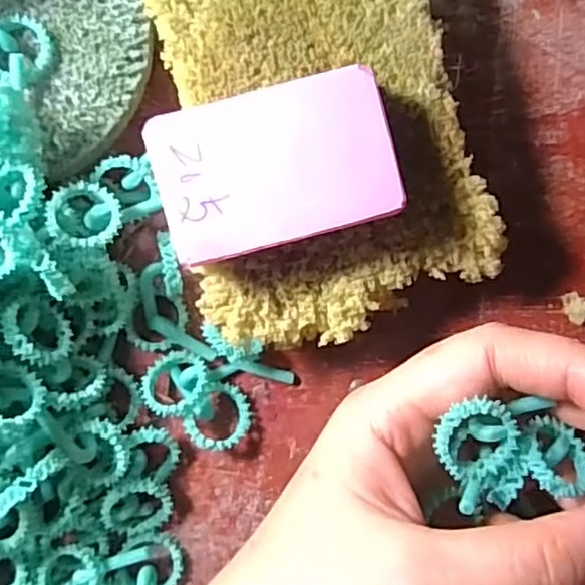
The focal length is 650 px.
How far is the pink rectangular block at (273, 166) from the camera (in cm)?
19.5
